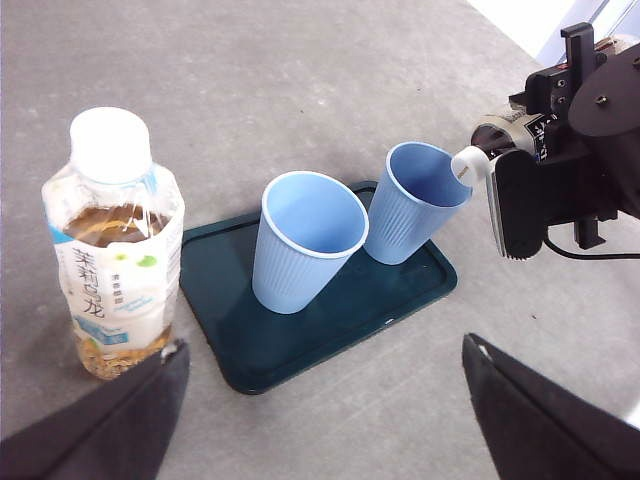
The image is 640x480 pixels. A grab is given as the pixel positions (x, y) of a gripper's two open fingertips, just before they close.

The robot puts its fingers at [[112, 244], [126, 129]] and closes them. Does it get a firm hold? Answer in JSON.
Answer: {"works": true}

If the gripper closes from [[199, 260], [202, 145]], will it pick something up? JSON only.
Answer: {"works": false, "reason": "misses"}

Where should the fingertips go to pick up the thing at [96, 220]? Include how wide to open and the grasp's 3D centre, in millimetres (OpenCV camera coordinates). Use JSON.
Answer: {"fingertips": [[8, 174], [197, 150]], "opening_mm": 86, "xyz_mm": [-107, -39, 225]}

